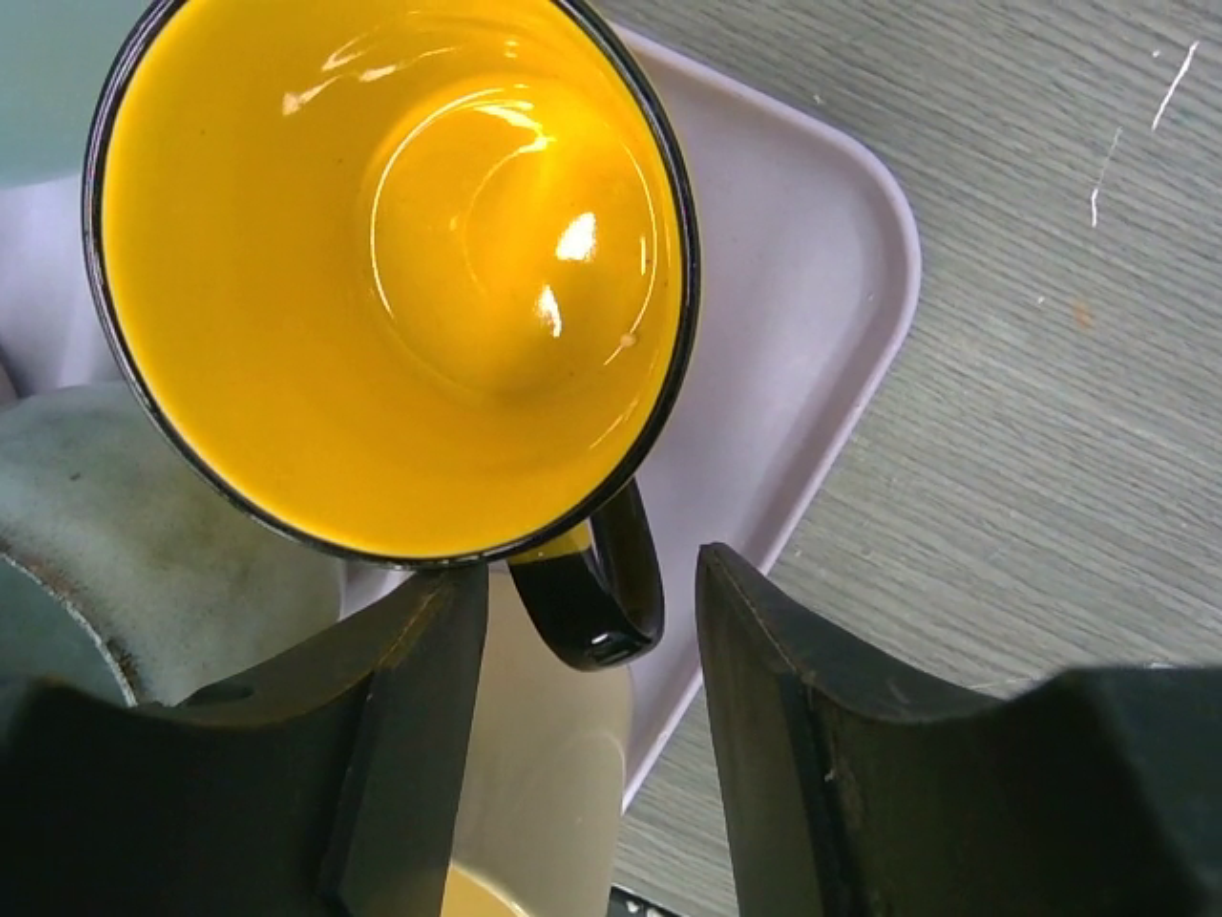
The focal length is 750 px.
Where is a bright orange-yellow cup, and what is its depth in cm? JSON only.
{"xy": [392, 228], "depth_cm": 13.9}
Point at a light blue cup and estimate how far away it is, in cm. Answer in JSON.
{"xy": [58, 42], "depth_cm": 13.2}
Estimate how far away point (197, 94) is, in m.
0.106
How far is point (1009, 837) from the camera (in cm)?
4.2
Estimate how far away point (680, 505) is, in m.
0.198
